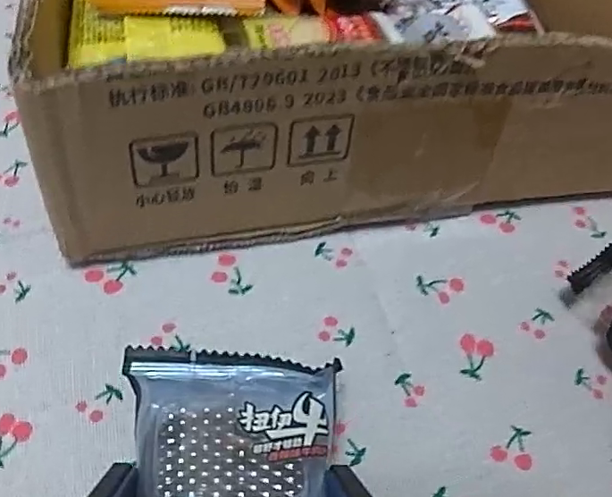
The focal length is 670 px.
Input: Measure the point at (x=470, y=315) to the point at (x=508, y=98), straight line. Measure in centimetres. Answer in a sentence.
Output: The segment joining the point at (x=470, y=315) and the point at (x=508, y=98) has a length of 7.5 centimetres.
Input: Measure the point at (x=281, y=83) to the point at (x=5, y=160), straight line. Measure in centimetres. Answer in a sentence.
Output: The segment joining the point at (x=281, y=83) and the point at (x=5, y=160) has a length of 13.8 centimetres.
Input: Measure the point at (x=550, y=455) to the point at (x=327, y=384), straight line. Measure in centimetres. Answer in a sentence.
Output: The segment joining the point at (x=550, y=455) and the point at (x=327, y=384) has a length of 8.5 centimetres.
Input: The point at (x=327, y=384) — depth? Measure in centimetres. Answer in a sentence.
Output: The distance from the camera to the point at (x=327, y=384) is 16.1 centimetres.
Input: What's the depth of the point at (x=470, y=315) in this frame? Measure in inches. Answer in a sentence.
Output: Seen from the camera, the point at (x=470, y=315) lies at a depth of 8.9 inches.
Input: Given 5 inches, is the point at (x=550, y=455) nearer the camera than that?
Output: no
